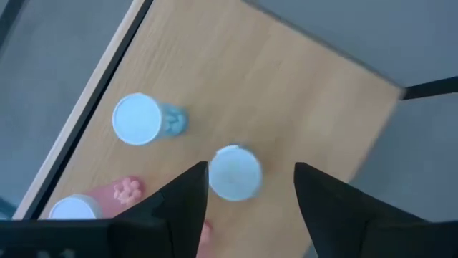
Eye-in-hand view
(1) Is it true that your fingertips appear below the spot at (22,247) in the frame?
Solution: No.
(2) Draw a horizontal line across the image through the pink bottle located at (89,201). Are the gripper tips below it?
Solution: No.
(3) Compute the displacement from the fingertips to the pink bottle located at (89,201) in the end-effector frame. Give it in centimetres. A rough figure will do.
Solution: Your fingertips get to the pink bottle located at (89,201) if you move the hand 9 cm left, 2 cm down and 1 cm forward.
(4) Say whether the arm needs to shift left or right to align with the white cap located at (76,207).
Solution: To bring the tool in line with the white cap located at (76,207), nudge it left.
